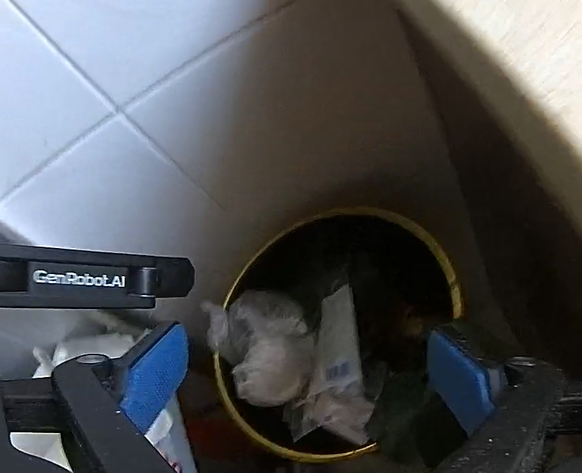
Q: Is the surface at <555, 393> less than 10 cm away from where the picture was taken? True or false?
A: true
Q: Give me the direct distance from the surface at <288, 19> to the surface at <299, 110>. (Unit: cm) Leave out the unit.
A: 8.2
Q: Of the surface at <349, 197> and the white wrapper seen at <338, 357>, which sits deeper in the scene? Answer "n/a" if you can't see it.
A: surface at <349, 197>
